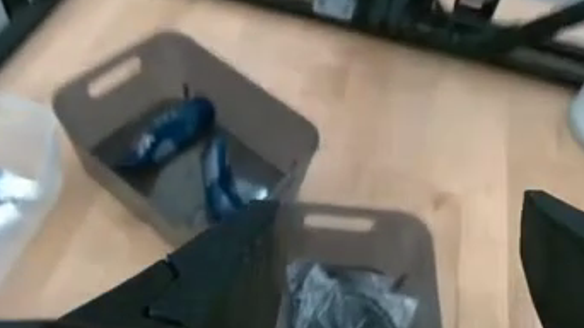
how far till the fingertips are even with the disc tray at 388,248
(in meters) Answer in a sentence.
The along-axis distance from the fingertips to the disc tray at 388,248 works out to 0.302m.
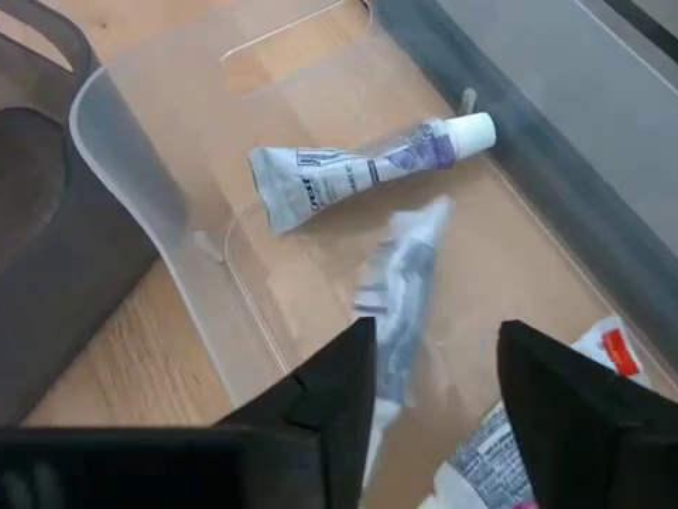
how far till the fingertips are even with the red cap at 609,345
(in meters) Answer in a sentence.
The along-axis distance from the fingertips to the red cap at 609,345 works out to 0.037m.
